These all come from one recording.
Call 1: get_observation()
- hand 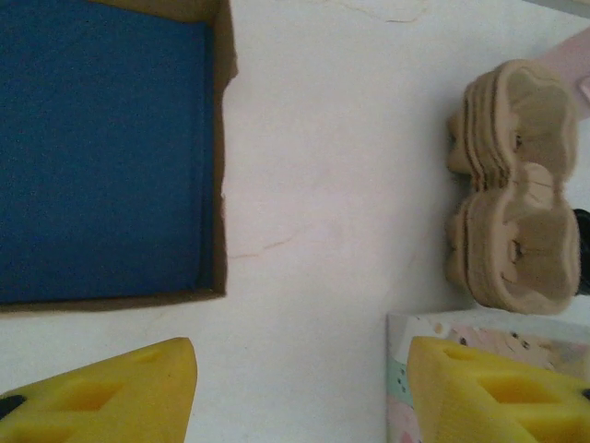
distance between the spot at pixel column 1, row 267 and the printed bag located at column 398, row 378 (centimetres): 28.8
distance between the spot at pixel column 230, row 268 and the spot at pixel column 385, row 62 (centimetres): 24.7
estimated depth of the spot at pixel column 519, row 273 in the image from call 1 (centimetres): 33.8
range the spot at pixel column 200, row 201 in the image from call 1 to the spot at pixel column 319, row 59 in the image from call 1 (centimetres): 17.0
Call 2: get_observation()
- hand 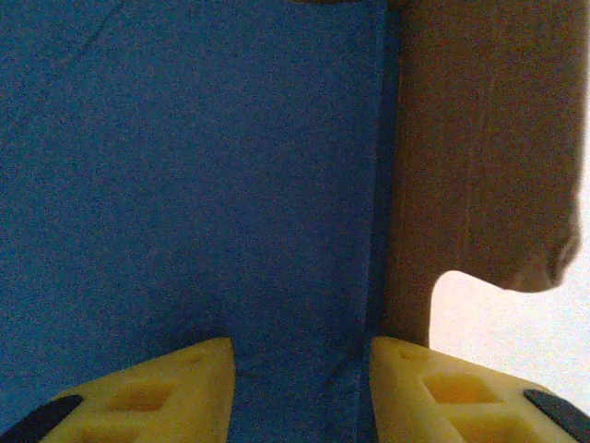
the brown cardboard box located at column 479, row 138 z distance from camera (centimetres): 6.6
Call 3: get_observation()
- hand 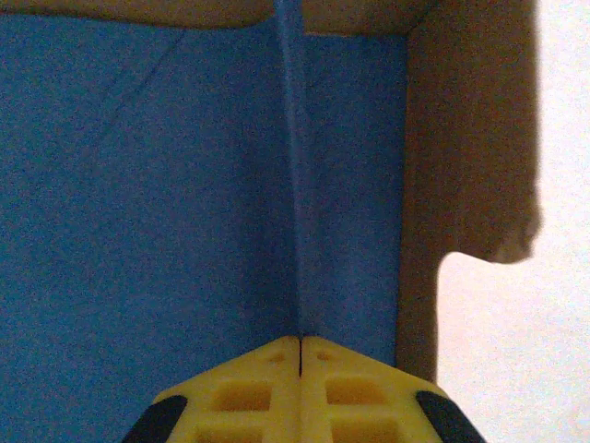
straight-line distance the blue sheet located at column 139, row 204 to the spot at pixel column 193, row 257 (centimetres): 2.2
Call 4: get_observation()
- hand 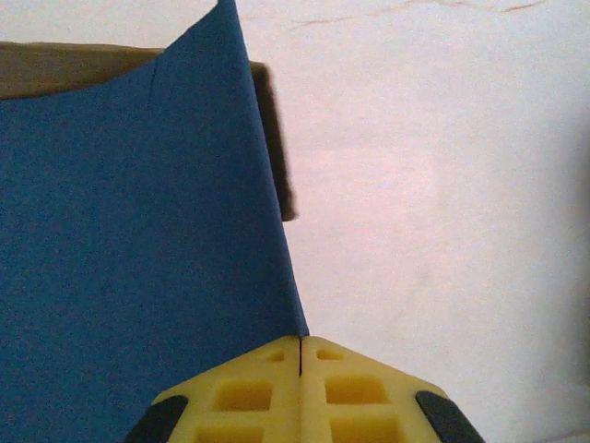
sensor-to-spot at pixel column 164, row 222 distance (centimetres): 16.1
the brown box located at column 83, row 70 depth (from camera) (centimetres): 13.9
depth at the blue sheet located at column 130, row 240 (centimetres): 16.5
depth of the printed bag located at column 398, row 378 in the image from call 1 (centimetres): 29.2
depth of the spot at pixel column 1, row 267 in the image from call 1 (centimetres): 21.4
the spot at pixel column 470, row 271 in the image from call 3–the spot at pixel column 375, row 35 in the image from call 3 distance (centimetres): 8.2
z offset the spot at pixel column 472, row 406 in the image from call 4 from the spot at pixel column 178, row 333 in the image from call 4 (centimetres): 6.3
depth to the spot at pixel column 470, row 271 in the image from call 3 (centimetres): 12.3
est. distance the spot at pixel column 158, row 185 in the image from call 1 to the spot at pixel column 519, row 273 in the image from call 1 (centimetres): 32.7
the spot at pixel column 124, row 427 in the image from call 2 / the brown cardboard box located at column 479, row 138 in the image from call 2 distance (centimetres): 7.9
